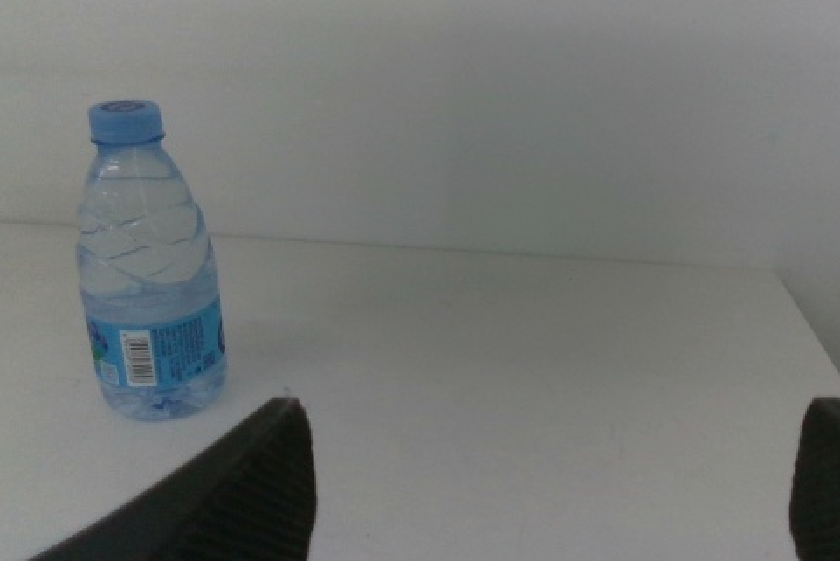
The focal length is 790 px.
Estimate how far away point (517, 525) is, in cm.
37.1
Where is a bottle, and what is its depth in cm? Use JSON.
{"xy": [142, 249], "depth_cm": 38.9}
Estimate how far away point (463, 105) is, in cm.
60.4
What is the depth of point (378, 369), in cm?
48.6
